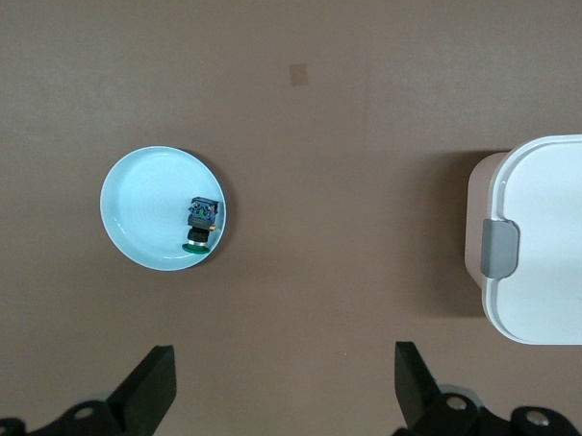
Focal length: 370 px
Q: how far to strafe and how far to raise or lower to aim at the component at (x=200, y=223)
Use m. A rough figure will do. Use a full sentence.
A: The sideways and vertical offset from the gripper's axis to the component at (x=200, y=223) is 0.15 metres left and 0.01 metres up.
Q: Question for the scene: gripper goes 0.19 metres ahead in its facing direction — is the component at (x=200, y=223) still beyond it? Yes or no?
A: Yes.
